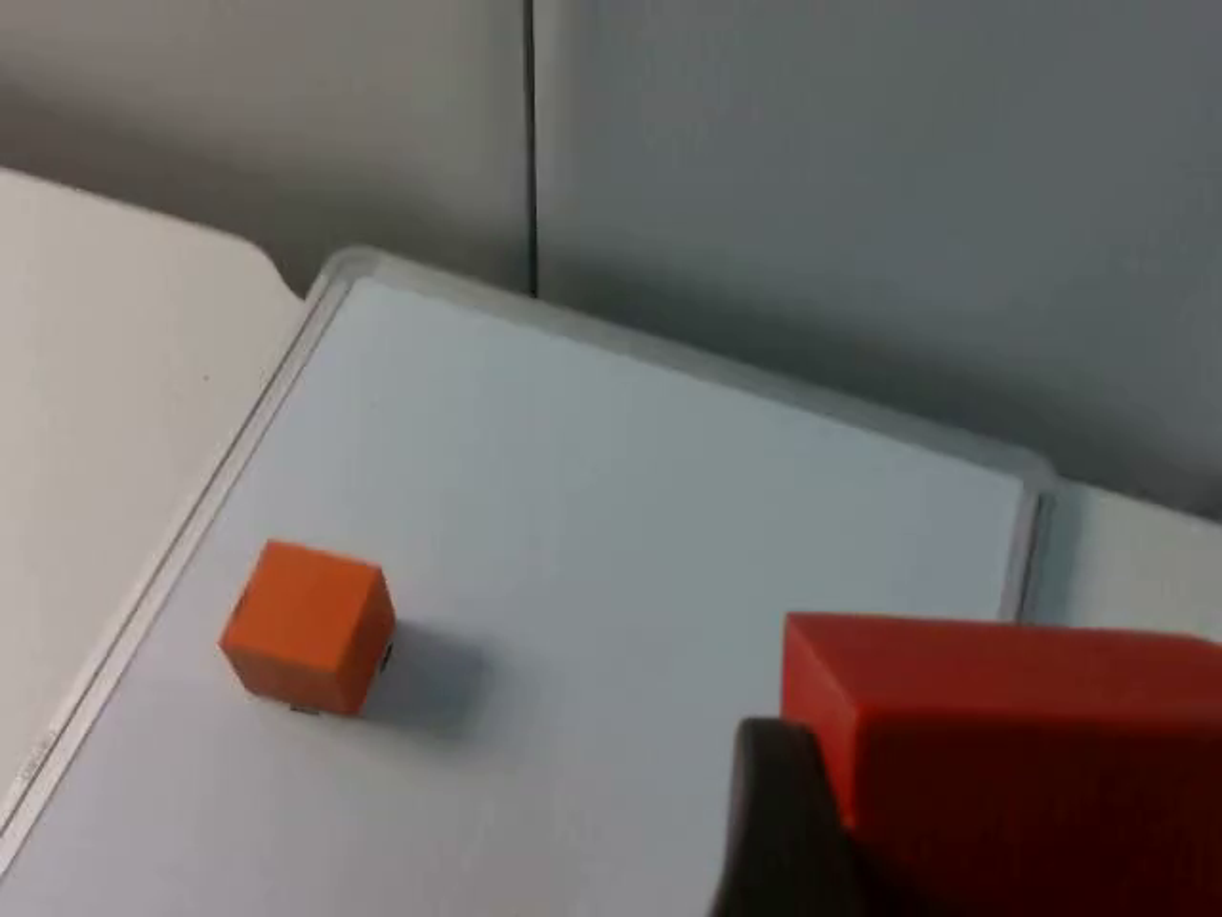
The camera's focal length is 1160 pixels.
Question: To pick up the orange cube at 306,625, how wide is it across? Tell me briefly.
Answer: 7 centimetres or so.

Question: Which is further into the scene, the red cube at 1014,757 or the orange cube at 306,625? Tell me briefly.
Answer: Farther: the orange cube

